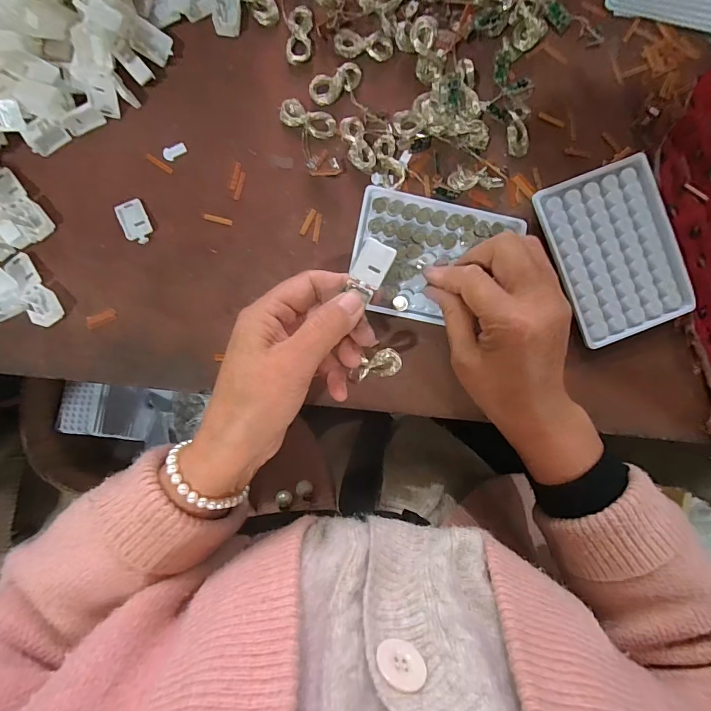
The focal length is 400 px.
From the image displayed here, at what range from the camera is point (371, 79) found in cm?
32.7

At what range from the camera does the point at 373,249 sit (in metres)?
0.243

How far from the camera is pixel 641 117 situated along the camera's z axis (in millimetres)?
338

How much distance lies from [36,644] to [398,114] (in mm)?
439

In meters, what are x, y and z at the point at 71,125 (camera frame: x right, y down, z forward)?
(-0.211, -0.170, 0.295)

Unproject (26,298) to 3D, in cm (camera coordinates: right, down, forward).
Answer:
(-24.3, -4.2, 28.8)

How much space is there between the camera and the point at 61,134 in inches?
11.68

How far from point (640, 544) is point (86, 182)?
47.4 cm

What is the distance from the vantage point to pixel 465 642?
196 mm

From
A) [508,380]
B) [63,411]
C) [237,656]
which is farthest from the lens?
[63,411]

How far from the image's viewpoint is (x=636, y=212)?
12.92 inches

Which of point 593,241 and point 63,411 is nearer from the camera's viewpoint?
point 593,241

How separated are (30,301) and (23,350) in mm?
38

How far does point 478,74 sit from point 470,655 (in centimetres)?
39.7

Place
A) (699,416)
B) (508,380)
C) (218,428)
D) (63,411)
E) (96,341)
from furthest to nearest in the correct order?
(63,411) → (699,416) → (96,341) → (508,380) → (218,428)

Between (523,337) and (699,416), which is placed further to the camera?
(699,416)

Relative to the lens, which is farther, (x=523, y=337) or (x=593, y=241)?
(x=593, y=241)

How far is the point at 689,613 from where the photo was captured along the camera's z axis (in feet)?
0.858

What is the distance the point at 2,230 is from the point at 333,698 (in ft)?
1.171

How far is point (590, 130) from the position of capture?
0.337m

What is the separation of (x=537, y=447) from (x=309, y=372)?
0.171 meters

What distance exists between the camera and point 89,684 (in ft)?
0.554

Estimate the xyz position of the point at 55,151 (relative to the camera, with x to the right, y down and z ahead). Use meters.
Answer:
(-0.228, -0.154, 0.300)
